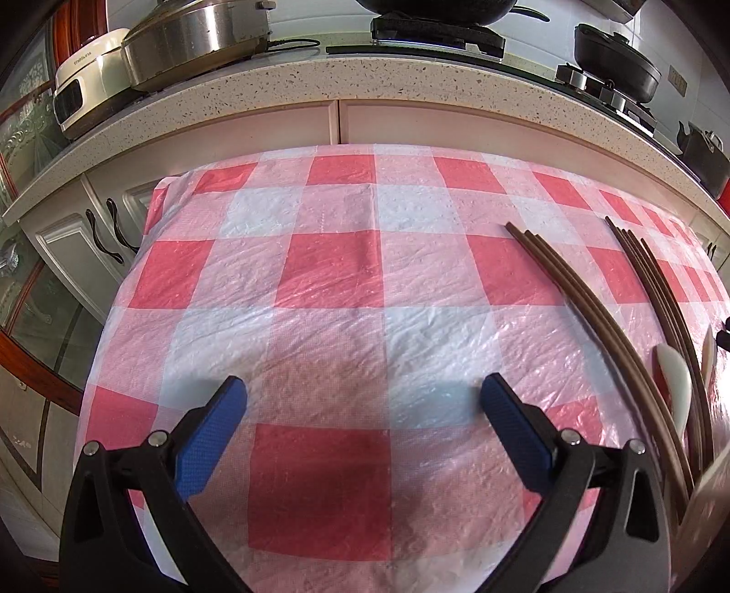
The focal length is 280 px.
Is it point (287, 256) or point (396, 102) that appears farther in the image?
point (396, 102)

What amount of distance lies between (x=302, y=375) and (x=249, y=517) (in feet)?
0.224

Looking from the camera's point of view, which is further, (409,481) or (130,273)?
(130,273)

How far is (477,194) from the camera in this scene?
0.667 feet

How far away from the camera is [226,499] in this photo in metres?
0.083

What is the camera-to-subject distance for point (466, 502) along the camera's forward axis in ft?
0.276

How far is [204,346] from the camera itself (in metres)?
0.125

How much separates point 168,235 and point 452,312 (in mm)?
209

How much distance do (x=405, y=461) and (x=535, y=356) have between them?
82mm

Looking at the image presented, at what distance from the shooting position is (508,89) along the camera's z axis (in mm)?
173

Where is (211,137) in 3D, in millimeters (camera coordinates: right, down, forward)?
(-160, -172, 228)

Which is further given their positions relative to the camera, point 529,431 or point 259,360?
point 259,360

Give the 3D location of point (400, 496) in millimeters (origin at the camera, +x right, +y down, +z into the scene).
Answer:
(14, 75, 88)

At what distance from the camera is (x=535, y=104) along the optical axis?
0.588 ft

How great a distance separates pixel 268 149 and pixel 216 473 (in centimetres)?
28.6

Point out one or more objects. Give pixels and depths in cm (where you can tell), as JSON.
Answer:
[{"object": "white cooker", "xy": [86, 86]}, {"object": "checked tablecloth", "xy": [319, 273], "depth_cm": 15.2}, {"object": "steel pan", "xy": [196, 41]}, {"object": "speckled counter", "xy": [365, 77], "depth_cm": 17.8}]

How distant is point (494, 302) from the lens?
5.53 inches

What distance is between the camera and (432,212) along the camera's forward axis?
0.186 m
